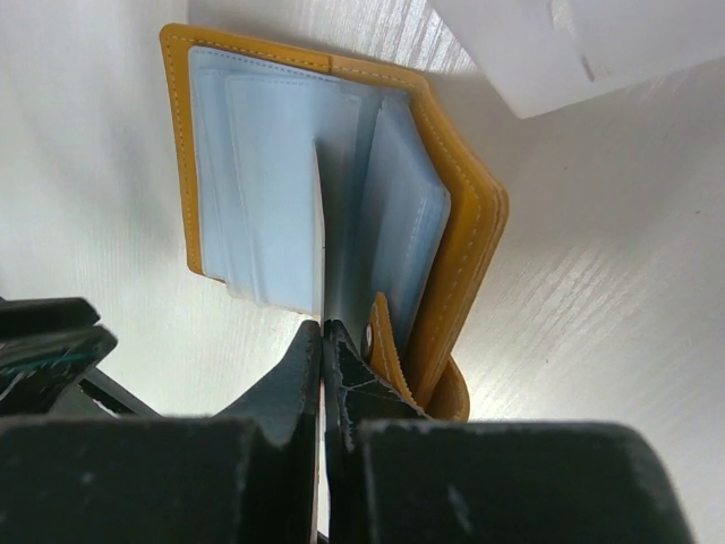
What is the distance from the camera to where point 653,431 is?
0.160 metres

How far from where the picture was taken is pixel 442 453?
33 millimetres

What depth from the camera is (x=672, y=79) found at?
115mm

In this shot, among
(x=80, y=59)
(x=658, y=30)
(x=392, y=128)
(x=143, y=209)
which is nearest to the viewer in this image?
(x=658, y=30)

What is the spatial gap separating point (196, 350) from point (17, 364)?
0.342ft

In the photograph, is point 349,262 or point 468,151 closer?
point 468,151

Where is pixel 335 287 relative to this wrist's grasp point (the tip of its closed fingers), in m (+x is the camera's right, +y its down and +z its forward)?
(0.003, -0.012, 0.023)

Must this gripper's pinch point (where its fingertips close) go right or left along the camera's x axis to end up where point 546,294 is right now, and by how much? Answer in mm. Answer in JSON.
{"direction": "right", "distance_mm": 68}

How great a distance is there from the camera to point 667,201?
12.7cm

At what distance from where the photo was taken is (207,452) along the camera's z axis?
0.104 feet

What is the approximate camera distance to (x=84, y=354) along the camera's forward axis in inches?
7.16

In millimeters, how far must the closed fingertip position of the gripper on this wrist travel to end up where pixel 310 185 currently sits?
47

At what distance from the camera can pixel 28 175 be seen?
0.830 feet

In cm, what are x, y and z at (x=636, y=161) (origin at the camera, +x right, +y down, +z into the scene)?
(6.8, -2.7, 12.6)

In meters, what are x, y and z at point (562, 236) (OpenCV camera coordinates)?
(0.056, -0.010, 0.143)

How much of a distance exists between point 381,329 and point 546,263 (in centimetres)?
5.6

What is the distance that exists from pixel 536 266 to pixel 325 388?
0.086 metres

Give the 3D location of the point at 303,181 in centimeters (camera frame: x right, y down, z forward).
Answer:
(-2.0, -3.0, 16.0)

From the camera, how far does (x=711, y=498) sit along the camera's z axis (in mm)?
163

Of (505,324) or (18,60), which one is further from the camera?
(18,60)

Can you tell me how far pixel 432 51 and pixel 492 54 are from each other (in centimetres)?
1.6

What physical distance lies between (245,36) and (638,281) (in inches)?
5.29

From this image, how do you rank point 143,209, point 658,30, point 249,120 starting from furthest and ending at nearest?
point 143,209, point 249,120, point 658,30

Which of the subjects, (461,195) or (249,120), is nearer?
(461,195)

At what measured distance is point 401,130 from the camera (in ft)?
0.434

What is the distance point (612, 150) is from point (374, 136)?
0.062 metres

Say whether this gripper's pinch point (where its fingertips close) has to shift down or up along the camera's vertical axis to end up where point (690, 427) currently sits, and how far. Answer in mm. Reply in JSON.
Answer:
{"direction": "down", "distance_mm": 30}
